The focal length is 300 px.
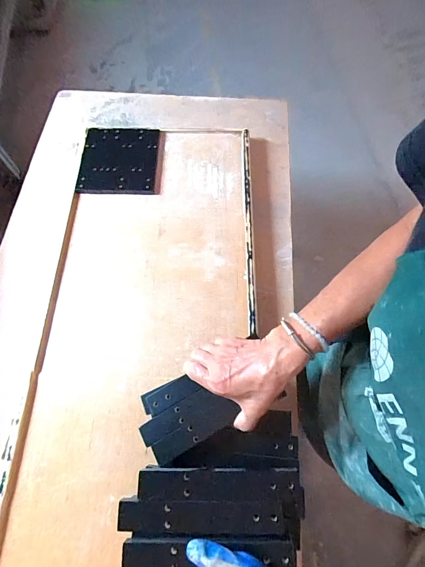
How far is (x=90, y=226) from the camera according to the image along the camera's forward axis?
2.143ft

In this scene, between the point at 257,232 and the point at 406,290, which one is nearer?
the point at 406,290

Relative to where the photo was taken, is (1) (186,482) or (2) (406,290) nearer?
(2) (406,290)

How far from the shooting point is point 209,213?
0.656m

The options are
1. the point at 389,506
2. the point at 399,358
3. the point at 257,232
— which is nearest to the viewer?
the point at 399,358

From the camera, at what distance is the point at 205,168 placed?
28.06 inches

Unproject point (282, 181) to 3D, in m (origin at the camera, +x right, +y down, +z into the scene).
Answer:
(0.172, -0.249, 0.729)

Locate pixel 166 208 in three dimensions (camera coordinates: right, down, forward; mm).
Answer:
(-102, -167, 661)

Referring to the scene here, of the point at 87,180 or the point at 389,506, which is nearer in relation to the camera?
the point at 389,506

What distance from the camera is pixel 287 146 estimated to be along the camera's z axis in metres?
0.778

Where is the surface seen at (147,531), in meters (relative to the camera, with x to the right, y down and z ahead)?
(-0.073, 0.276, 0.331)

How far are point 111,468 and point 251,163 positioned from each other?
676mm

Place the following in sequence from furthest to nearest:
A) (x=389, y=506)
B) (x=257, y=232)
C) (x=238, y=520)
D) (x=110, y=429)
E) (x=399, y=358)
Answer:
(x=257, y=232) > (x=110, y=429) > (x=389, y=506) > (x=238, y=520) > (x=399, y=358)

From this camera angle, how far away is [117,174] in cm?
69.4

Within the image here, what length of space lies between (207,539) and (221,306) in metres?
0.342

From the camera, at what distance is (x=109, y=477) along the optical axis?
47.2cm

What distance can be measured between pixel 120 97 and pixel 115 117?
0.288 ft

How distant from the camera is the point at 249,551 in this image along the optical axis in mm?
312

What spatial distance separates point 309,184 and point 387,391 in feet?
4.488

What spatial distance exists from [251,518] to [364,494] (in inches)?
6.86

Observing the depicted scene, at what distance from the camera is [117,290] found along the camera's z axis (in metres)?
0.586

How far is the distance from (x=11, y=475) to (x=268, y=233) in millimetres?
639

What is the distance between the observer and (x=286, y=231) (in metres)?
0.680
